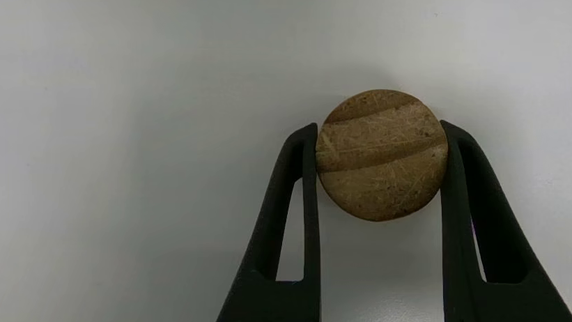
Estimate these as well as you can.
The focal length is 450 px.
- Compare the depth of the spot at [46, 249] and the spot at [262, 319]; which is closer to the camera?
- the spot at [262, 319]
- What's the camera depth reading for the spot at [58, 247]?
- 147 mm
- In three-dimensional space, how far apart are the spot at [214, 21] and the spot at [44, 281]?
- 96 mm
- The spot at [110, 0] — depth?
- 143 mm
